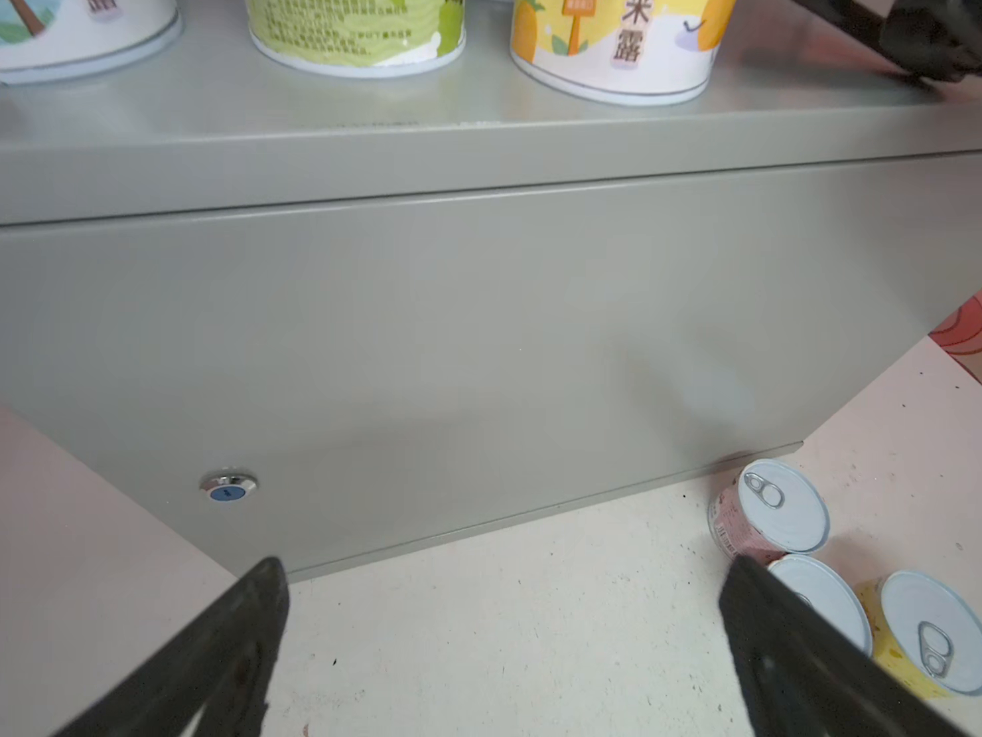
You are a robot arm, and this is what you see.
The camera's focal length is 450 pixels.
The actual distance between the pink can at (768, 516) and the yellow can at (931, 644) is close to 0.123 metres.
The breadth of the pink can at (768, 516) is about 0.091 metres.
